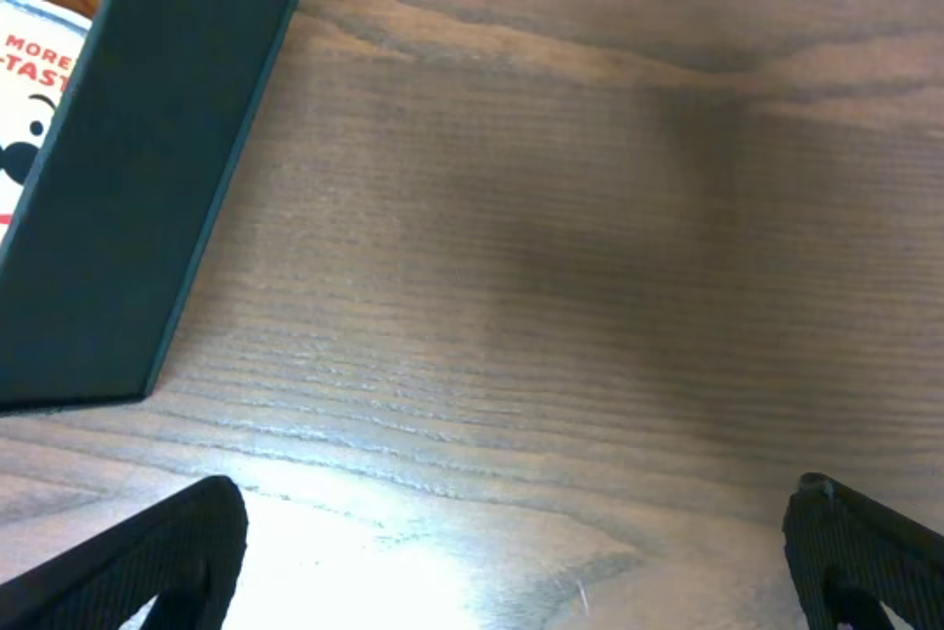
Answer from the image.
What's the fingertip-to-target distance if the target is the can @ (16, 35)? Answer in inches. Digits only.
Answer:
6.9
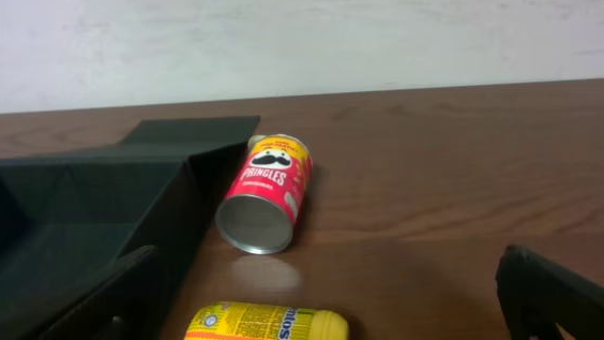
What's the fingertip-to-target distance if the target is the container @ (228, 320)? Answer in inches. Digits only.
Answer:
5.4
